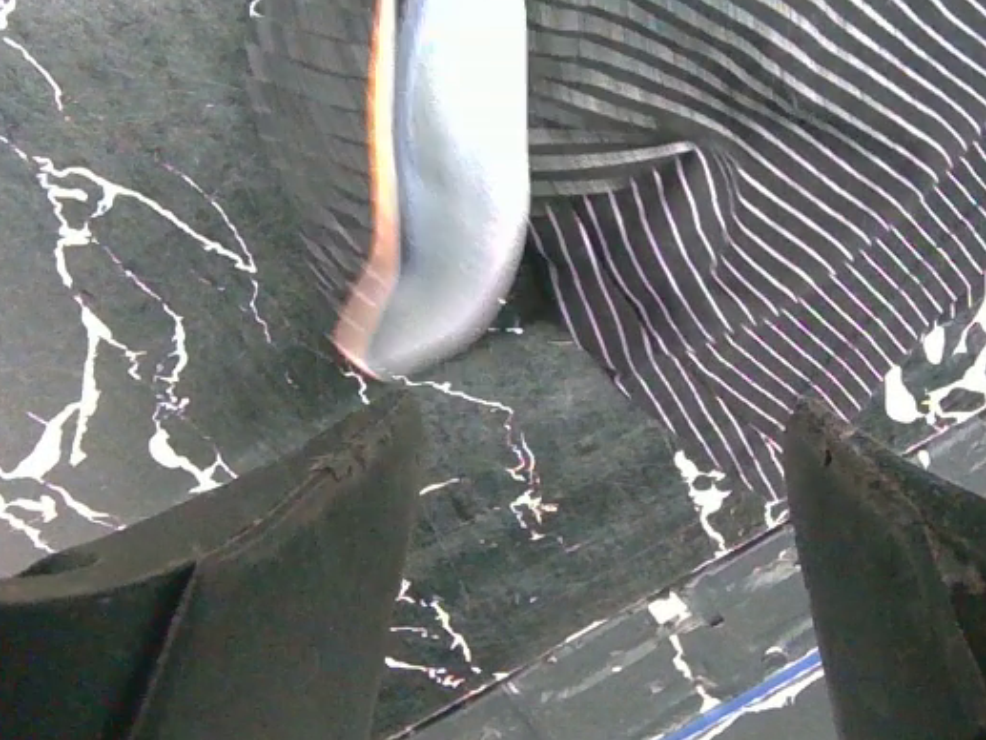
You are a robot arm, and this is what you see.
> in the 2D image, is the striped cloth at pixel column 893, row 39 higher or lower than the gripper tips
higher
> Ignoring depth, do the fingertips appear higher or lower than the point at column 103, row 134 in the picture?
lower
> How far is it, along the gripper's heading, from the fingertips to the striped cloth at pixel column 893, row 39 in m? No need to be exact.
about 0.09 meters
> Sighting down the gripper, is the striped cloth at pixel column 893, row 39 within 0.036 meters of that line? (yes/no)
no
